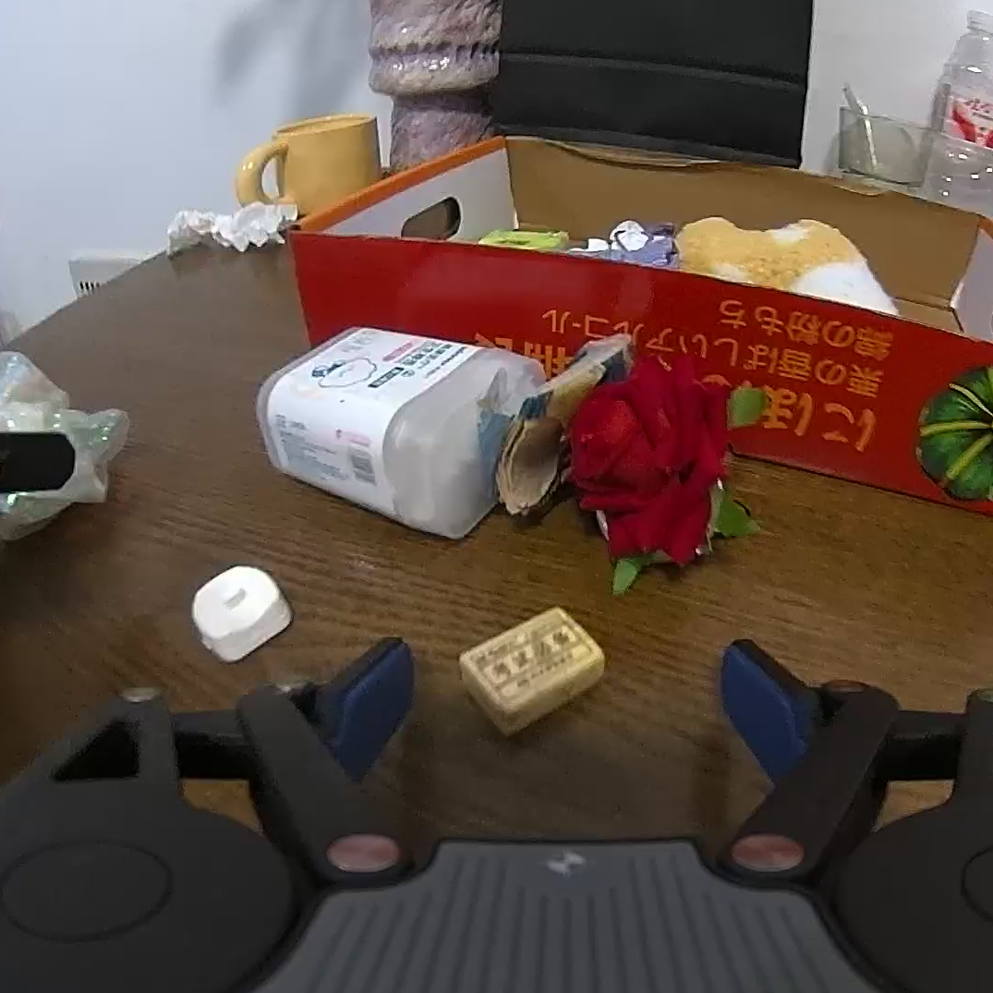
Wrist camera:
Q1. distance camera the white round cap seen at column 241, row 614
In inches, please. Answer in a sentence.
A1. In camera coordinates, the white round cap seen at column 241, row 614 has a depth of 7.2 in.

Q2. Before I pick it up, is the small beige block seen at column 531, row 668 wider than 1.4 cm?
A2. yes

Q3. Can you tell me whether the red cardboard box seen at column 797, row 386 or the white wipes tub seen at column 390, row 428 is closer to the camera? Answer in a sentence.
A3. Of the white wipes tub seen at column 390, row 428 and the red cardboard box seen at column 797, row 386, the one nearer the lens is the white wipes tub.

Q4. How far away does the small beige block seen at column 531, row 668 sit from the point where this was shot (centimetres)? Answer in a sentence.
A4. In camera coordinates, the small beige block seen at column 531, row 668 has a depth of 16.9 cm.

